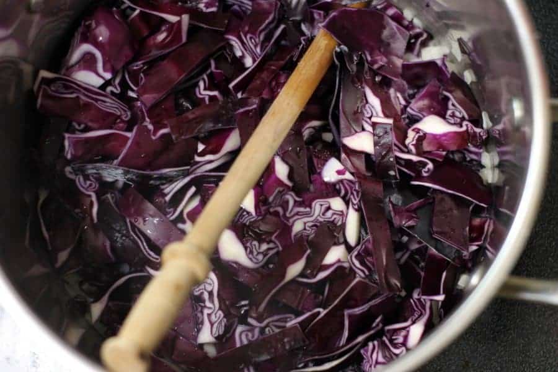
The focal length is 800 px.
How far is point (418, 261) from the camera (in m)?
0.37
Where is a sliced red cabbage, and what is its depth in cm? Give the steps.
Location: (379, 235)
Opposite edges: (367, 178), (392, 292)
Apparent size = sqrt((392 - 367)**2 + (292 - 178)**2) = 117 px
Physical size ~ 5.2 cm
Distance from the camera = focal length * physical size / apparent size = 800 * 5.2 / 117 = 35.6 cm
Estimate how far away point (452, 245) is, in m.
0.35
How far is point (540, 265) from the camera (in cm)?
40.3
